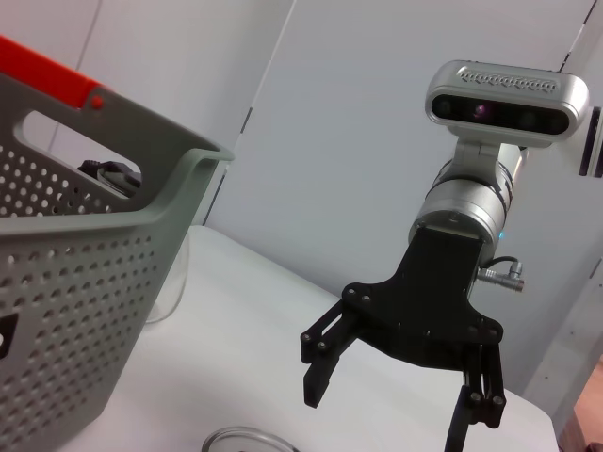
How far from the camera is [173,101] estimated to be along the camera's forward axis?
0.710 m

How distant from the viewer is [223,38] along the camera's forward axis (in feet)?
2.448

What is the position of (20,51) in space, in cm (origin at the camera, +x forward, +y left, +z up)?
(41.5, 19.6, 12.8)

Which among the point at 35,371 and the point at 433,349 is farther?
the point at 433,349

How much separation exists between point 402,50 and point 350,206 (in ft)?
0.788

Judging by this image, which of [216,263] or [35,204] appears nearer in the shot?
[35,204]

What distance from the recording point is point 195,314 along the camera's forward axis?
59.0 centimetres

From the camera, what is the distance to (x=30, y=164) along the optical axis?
419mm

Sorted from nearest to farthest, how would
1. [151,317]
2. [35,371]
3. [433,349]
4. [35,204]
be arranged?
[35,371] < [433,349] < [35,204] < [151,317]

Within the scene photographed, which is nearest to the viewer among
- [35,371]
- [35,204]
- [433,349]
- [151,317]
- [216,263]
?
[35,371]

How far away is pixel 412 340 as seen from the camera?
0.336 meters

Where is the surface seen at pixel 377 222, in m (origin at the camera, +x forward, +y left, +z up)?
(0.881, -0.126, 0.010)

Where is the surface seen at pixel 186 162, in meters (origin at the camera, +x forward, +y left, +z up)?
(0.294, 0.056, 0.034)

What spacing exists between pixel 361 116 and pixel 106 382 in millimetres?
615

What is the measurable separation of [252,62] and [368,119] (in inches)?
7.51

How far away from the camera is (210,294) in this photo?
663 millimetres

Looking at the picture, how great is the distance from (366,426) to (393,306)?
21.7 centimetres

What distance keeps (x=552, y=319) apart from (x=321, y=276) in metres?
0.357

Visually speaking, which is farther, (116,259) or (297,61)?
(297,61)

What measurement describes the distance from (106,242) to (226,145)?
63.0 cm

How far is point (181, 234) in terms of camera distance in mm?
342

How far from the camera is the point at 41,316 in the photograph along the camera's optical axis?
249mm

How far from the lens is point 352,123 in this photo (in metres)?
0.865
